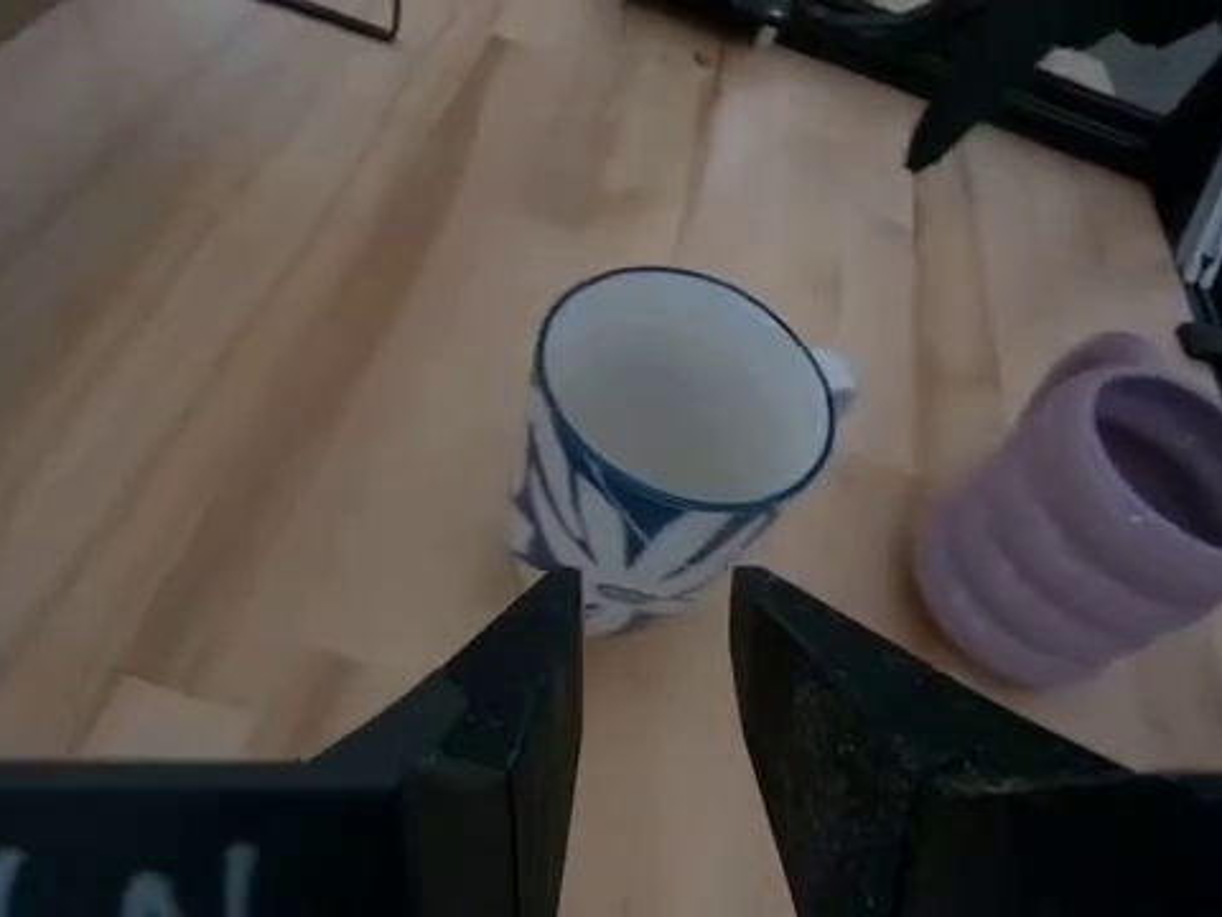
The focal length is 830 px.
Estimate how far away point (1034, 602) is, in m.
0.28
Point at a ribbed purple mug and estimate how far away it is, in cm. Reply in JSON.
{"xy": [1121, 523], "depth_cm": 25.1}
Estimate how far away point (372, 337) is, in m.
0.34
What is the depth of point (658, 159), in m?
0.46
